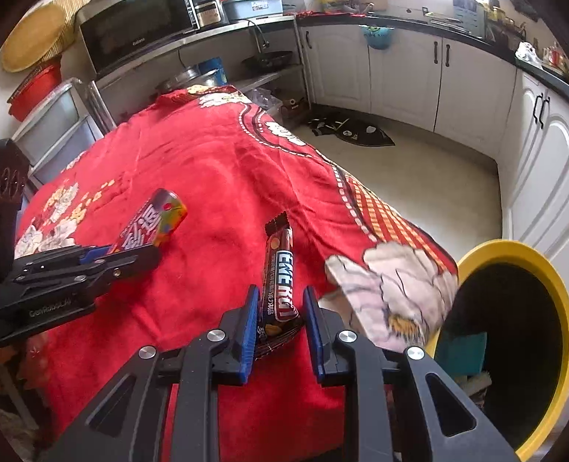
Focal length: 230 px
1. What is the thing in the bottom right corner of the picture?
It is a dark, open container with a yellow rim, like a bin or bucket.
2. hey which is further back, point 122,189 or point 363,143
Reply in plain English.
Point 363,143 is the more distant one.
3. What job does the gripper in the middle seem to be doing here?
Picking up a wrapper
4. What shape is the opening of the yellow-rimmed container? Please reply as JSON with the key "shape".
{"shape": "round"}
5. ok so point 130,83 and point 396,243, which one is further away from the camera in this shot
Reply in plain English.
Point 130,83 is the farther one.
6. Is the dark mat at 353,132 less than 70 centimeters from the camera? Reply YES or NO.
NO
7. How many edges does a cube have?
A cube has twelve edges.
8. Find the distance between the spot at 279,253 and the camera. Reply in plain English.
The camera is 11.9 centimeters from the spot at 279,253.
